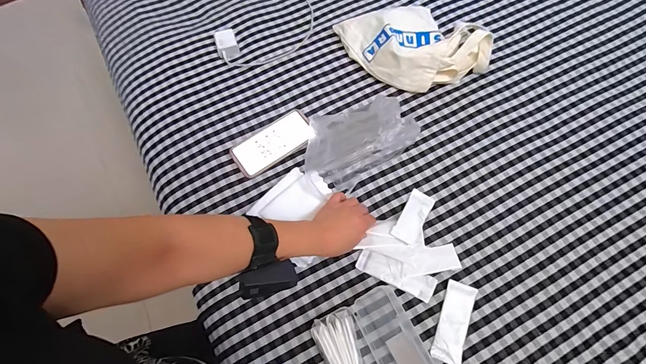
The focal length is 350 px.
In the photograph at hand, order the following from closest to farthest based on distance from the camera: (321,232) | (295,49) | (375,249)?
1. (321,232)
2. (375,249)
3. (295,49)

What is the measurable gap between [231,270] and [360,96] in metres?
0.47

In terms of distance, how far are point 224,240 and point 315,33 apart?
607 mm

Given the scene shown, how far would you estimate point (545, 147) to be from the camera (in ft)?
2.27

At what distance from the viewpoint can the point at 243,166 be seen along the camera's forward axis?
0.68 meters

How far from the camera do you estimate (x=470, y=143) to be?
0.69m

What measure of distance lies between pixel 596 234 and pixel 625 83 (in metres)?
0.39

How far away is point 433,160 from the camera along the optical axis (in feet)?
2.22

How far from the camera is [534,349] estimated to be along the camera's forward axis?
0.53 m

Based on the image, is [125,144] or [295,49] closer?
[295,49]

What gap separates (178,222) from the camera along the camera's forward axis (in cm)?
37.6

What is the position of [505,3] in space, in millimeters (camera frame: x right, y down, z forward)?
(445, -435, 853)

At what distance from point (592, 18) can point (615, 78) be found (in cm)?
17.6

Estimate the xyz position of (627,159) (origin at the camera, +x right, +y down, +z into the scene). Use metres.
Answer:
(0.581, -0.043, 0.670)

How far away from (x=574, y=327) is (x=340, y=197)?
1.352 ft

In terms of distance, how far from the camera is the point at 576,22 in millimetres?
828

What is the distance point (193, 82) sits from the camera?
0.77m

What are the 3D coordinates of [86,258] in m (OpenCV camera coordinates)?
(-0.201, 0.065, 0.291)

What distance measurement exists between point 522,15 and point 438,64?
0.34 m

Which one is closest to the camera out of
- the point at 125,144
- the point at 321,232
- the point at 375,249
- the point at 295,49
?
the point at 321,232

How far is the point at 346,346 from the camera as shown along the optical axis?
1.649 feet

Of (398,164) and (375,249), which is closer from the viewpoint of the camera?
(375,249)
